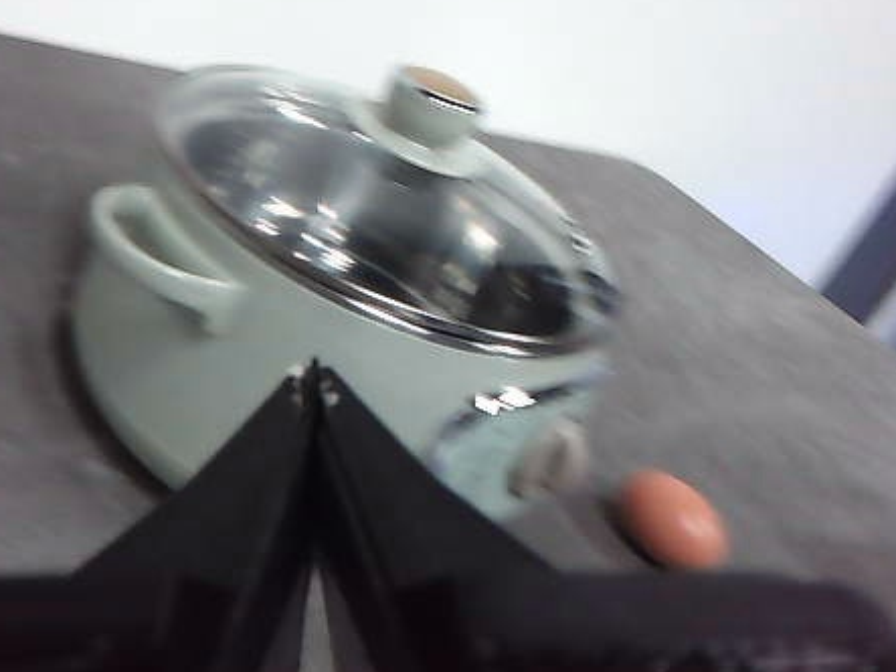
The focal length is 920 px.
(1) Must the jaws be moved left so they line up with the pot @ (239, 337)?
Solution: Yes.
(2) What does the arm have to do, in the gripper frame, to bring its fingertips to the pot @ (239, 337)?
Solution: 1.1 inches to the left, then 3.7 inches down, then 7.6 inches forward.
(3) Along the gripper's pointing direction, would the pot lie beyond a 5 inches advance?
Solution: Yes.
